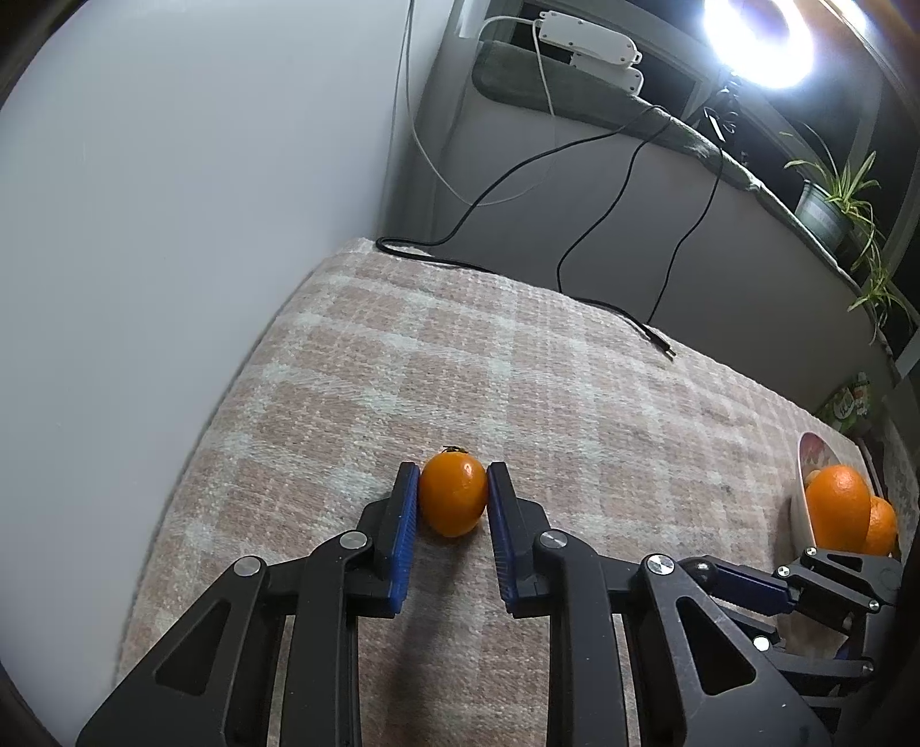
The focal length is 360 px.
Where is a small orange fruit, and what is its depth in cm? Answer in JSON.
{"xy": [453, 493], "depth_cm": 10.8}
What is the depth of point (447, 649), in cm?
8.9
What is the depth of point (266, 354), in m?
0.15
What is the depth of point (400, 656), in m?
0.08
